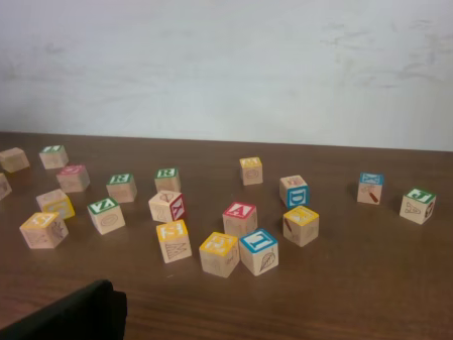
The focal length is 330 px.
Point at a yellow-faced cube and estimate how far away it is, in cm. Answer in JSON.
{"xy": [44, 231], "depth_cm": 37.1}
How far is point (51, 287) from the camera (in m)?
0.330
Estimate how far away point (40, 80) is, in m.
0.662
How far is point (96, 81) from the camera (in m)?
0.645
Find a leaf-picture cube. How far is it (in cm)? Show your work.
Pixel: (240, 215)
Opposite edges: (223, 219), (256, 219)
Span in pixels = 256 - 223 = 33 px
Actual span ~ 3.9 cm
Distance = focal length * actual span / span in pixels = 330 * 3.9 / 33 = 39.0 cm
